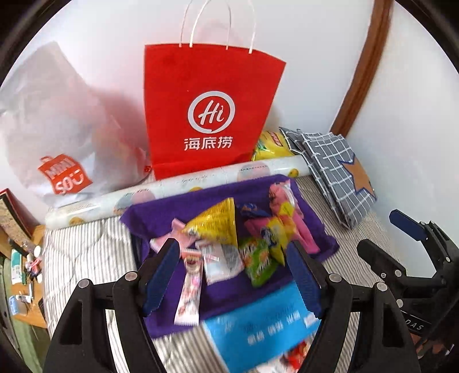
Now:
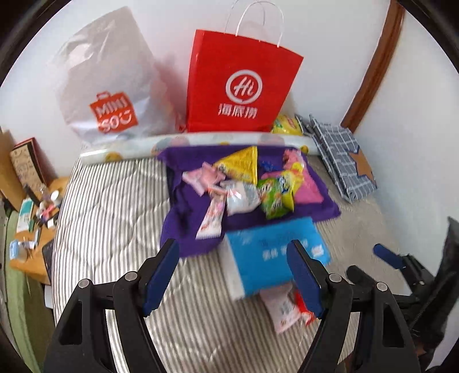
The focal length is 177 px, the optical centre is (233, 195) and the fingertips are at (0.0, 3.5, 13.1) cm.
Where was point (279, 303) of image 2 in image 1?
[270, 368]
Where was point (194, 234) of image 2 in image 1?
[171, 319]
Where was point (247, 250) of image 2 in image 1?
[230, 338]
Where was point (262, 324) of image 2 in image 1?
out of view
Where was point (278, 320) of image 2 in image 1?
out of view
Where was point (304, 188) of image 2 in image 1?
[296, 239]
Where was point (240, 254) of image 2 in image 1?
[223, 344]
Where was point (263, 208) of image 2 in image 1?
[247, 274]
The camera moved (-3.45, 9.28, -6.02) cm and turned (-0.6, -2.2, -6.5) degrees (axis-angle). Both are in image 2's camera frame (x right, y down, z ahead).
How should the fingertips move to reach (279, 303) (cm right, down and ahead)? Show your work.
Match in image 1: (270, 368)
Lens distortion: too large to triangulate
Depth by eye ≈ 21.4 cm
Right of the camera ≈ 6.6 cm
Down from the camera ≈ 15.5 cm
Offset = (right, down, depth) - fingertips = (6.6, 15.5, 21.4) - (0.0, 3.5, 13.1) = (6.6, 12.0, 8.3) cm
Between the fingers? no
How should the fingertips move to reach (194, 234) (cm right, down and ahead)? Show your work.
Match in image 1: (171, 319)
Lens distortion: too large to triangulate
Depth by eye ≈ 26.2 cm
Right of the camera ≈ -5.9 cm
Down from the camera ≈ 6.0 cm
Offset = (right, down, depth) - fingertips = (-5.9, 6.0, 26.2) - (0.0, 3.5, 13.1) = (-5.9, 2.5, 13.1) cm
Between the fingers? no
